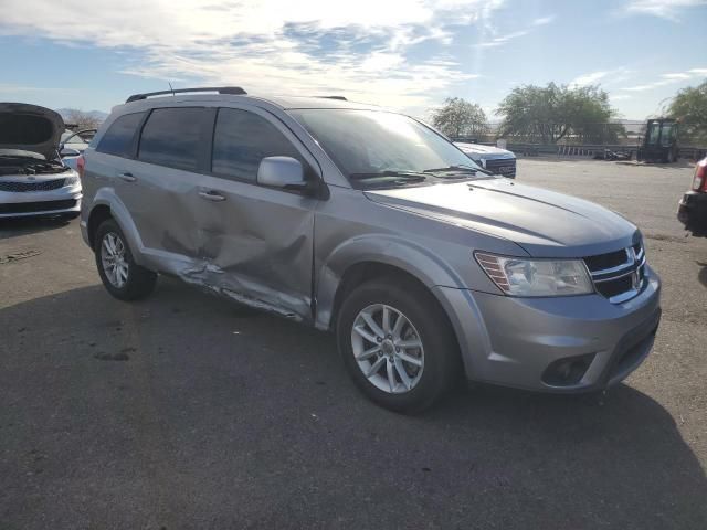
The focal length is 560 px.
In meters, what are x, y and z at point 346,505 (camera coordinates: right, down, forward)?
(-0.03, 1.08, 2.53)

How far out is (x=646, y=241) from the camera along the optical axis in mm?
8039

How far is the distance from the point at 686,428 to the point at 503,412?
3.29ft

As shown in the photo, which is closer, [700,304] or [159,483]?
[159,483]

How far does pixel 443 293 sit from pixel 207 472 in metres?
1.48

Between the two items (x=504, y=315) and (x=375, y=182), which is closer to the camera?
(x=504, y=315)

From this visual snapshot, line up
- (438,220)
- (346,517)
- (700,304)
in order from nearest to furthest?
(346,517) < (438,220) < (700,304)

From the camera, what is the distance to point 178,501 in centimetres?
253

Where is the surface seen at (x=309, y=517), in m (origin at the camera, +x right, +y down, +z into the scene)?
(-0.19, 1.10, 2.45)

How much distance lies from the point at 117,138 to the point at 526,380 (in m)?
4.22

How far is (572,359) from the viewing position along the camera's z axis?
2789 mm

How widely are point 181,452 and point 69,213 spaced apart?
7.91m

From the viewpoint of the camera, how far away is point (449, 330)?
303cm

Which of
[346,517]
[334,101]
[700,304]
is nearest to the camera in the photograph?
[346,517]

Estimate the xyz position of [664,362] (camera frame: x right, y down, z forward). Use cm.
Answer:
(222, 70, 402)

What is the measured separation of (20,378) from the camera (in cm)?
375

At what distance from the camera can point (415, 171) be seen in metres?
3.85

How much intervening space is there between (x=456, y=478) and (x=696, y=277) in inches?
189

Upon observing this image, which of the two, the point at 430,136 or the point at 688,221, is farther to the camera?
the point at 688,221

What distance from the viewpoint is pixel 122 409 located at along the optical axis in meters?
3.34

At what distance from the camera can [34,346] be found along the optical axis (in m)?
4.31

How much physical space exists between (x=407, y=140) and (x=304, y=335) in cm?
173

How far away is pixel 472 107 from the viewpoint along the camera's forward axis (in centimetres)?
7919
